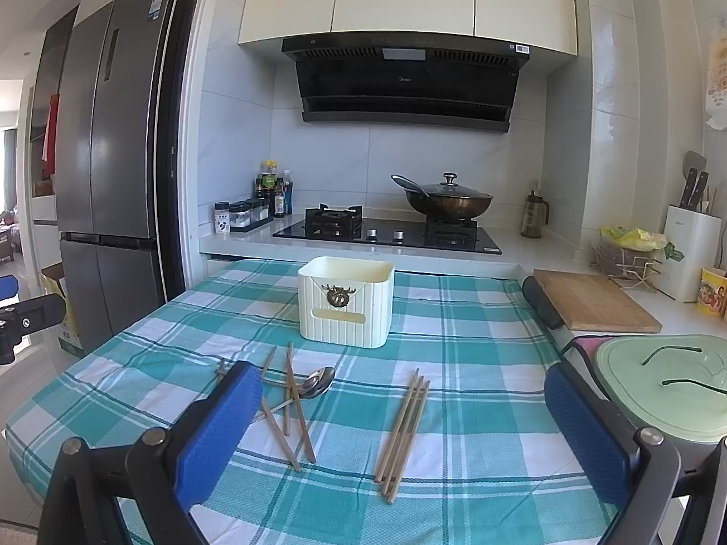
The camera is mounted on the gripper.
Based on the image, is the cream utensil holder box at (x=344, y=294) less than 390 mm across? yes
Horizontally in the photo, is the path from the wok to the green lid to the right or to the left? right
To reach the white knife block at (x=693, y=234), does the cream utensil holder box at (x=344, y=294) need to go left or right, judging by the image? right
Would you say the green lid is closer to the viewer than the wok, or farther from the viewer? closer
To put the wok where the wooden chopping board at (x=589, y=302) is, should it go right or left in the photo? right
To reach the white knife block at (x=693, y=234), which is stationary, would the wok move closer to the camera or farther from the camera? closer
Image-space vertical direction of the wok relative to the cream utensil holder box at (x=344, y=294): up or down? up
